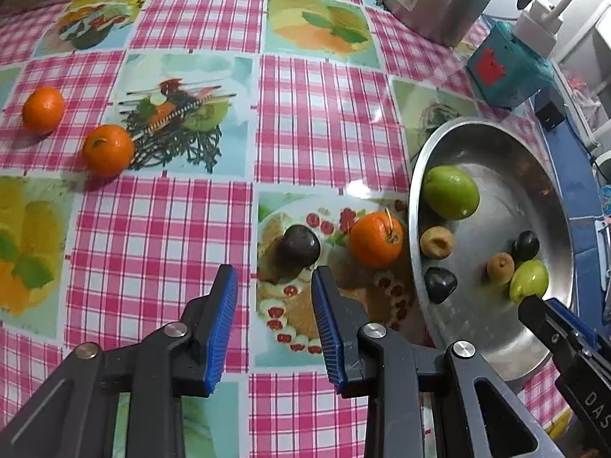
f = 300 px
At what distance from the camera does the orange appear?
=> 17.2 centimetres
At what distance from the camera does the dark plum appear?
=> 17.5 centimetres
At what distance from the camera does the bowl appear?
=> 23.7 centimetres
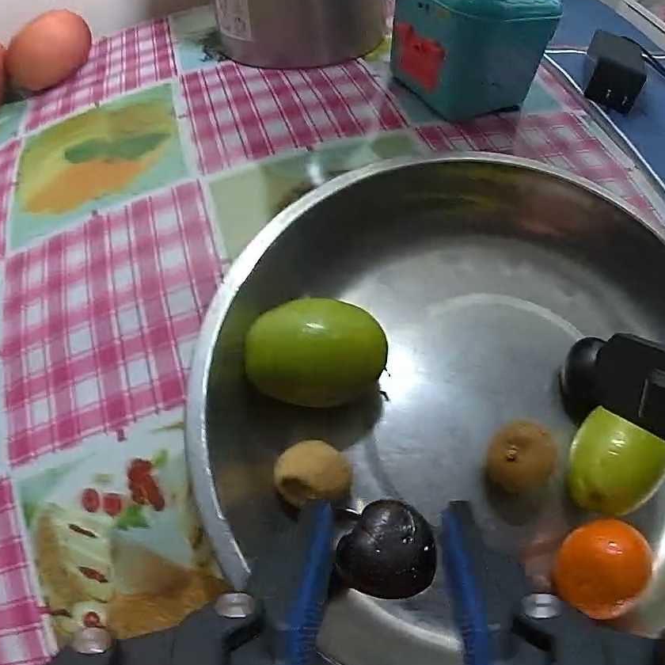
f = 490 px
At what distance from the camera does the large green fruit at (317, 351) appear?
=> 16.3 centimetres
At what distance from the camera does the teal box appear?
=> 20.1 centimetres
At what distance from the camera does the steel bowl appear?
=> 16.4 centimetres
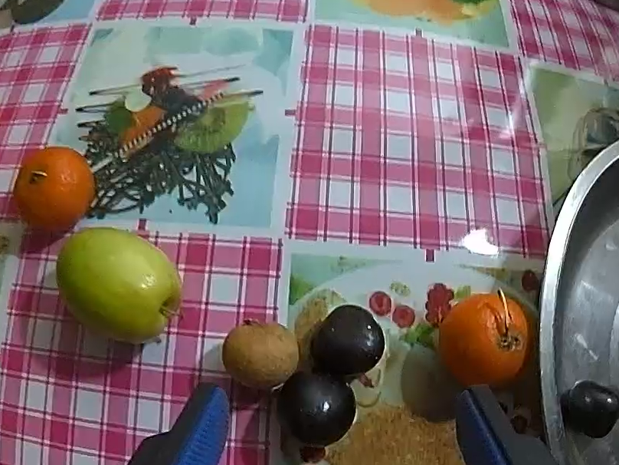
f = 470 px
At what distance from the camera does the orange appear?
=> 16.0 centimetres
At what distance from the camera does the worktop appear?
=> 21.6 centimetres
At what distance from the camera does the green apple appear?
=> 14.7 centimetres
